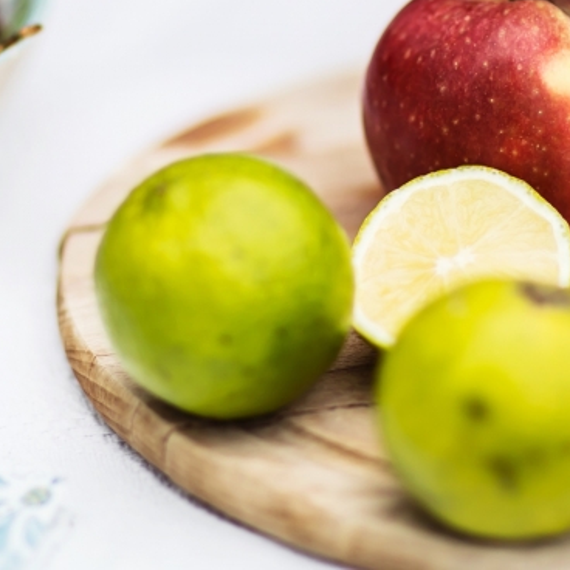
What is the distance between the green lime at column 225, row 285 and the lemon slice at column 454, row 243, measured point to point, in cm?
About 6.8 cm.
I'd like to know the width of the green lime at column 225, row 285. (in cm)
About 5.8 cm.
Can u tell how long the lemon slice at column 454, row 243 is
(in cm)
About 5.1 cm.
